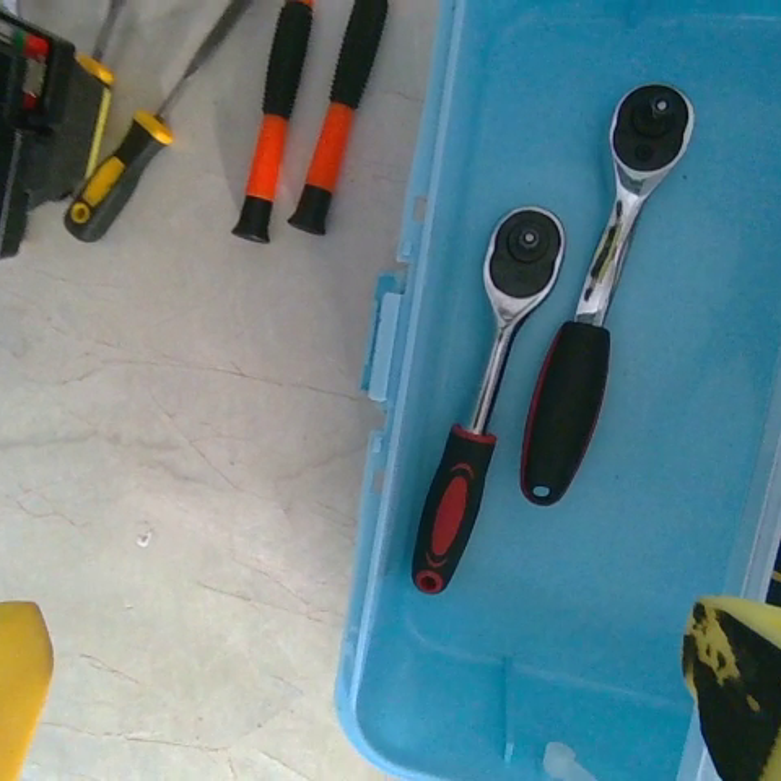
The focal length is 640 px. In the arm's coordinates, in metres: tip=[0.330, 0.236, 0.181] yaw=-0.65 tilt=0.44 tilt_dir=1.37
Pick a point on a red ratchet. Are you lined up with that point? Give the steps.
Red ratchet: at (485, 407)
Spot straight below the gripper: (442, 458)
Gap right in the image ≈ 0.015 m
Gap up in the image ≈ 0.019 m
Image right, in the arm's axes = (cos(yaw), sin(yaw)) = (cos(-0.65), sin(-0.65)) = (0.796, -0.605)
Image up, in the arm's axes = (-sin(yaw), cos(yaw)) = (0.605, 0.796)
Move = gap right × image right + gap up × image up = 0.015 × (0.796, -0.605) + 0.019 × (0.605, 0.796) = (0.023, 0.006) m
Target = tip + move = (0.330, 0.236) + (0.023, 0.006) = (0.353, 0.242) m
Distance to move = √(0.023² + 0.006²) = 0.024 m
Lined up (within 0.02 m)? 0.024 ≥ 0.02, so no
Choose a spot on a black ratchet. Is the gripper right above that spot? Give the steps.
Black ratchet: at (597, 292)
Spot straight below the gripper: (442, 458)
Gap right in the image ≈ 0.055 m
Gap up in the image ≈ 0.061 m
Image right, in the arm's axes = (cos(yaw), sin(yaw)) = (cos(-0.65), sin(-0.65)) = (0.796, -0.605)
Image up, in the arm's axes = (-sin(yaw), cos(yaw)) = (0.605, 0.796)
Move = gap right × image right + gap up × image up = 0.055 × (0.796, -0.605) + 0.061 × (0.605, 0.796) = (0.081, 0.015) m
Target = tip + move = (0.330, 0.236) + (0.081, 0.015) = (0.411, 0.251) m
Distance to move = √(0.081² + 0.015²) = 0.082 m
Lined up (within 0.02 m)? 0.082 ≥ 0.02, so no
